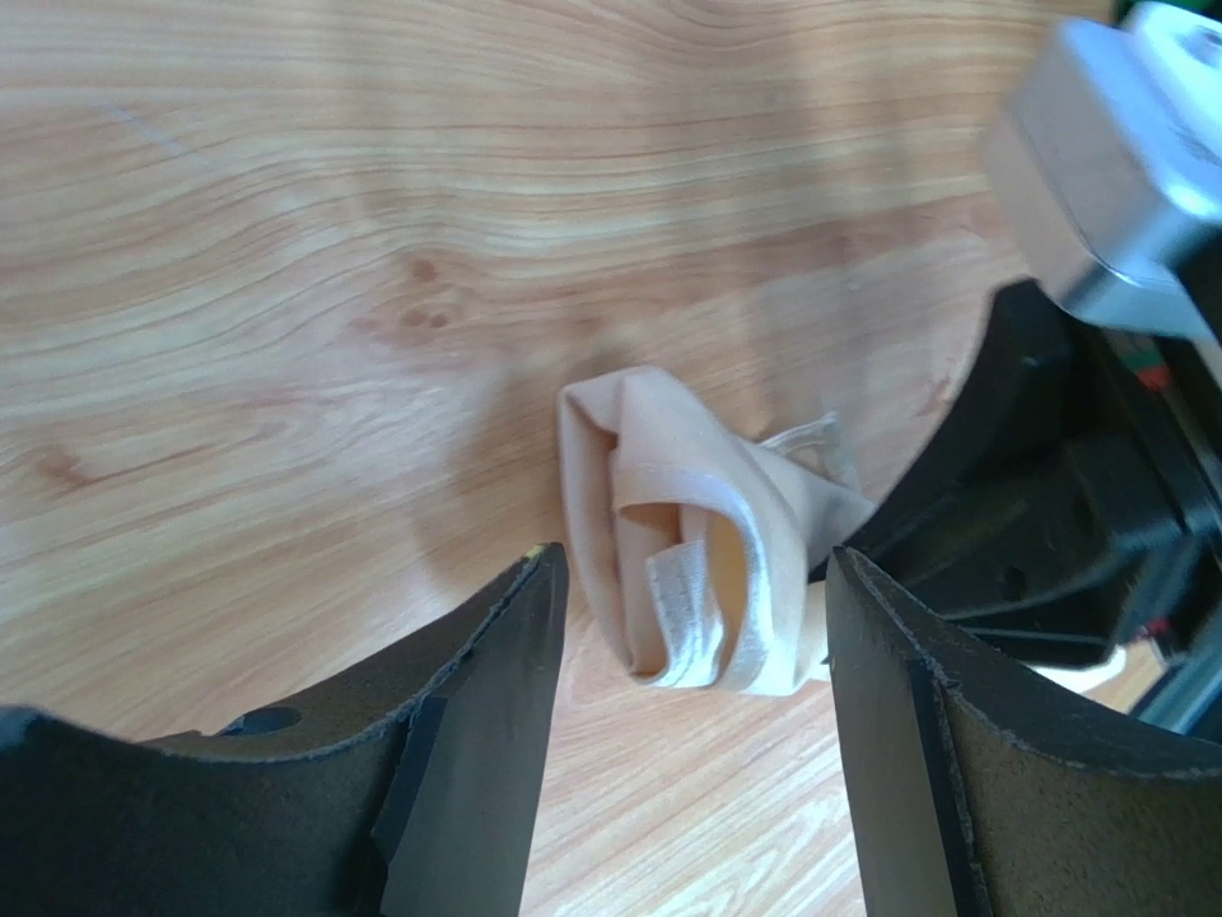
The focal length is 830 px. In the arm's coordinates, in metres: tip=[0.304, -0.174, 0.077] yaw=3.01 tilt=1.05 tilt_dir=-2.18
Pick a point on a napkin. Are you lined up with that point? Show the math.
Napkin: pixel (688, 554)
Going straight down, the gripper lands at: (521, 542)
Offset right in the image ≈ 0.019 m
Offset up in the image ≈ 0.000 m
Image right, in the arm's axes = (cos(yaw), sin(yaw)) = (cos(3.01), sin(3.01)) = (-0.991, 0.131)
Image up, in the arm's axes = (-sin(yaw), cos(yaw)) = (-0.131, -0.991)
Move = offset right × image right + offset up × image up = 0.019 × (-0.991, 0.131) + 0.000 × (-0.131, -0.991) = (-0.019, 0.002) m
Target = tip + move = (0.304, -0.174) + (-0.019, 0.002) = (0.285, -0.172) m
Distance to move = √((-0.019)² + 0.002²) = 0.019 m
Lined up (within 0.02 m)? 0.019 < 0.02, so yes
